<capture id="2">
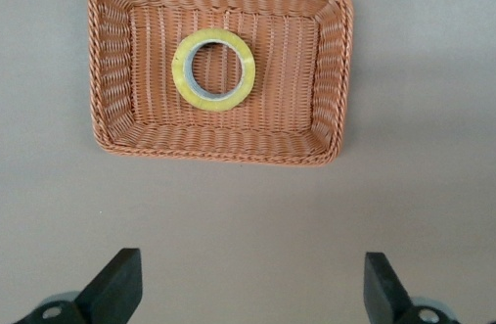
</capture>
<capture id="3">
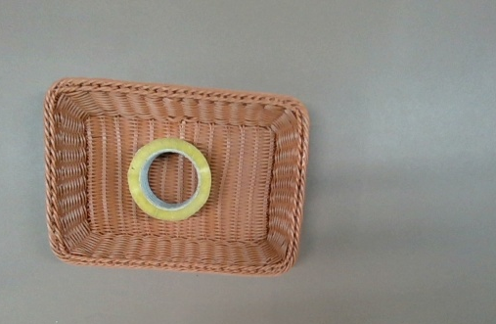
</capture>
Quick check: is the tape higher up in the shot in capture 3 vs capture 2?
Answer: No
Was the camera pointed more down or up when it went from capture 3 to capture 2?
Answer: Down
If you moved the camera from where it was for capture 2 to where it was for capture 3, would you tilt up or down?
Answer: Up
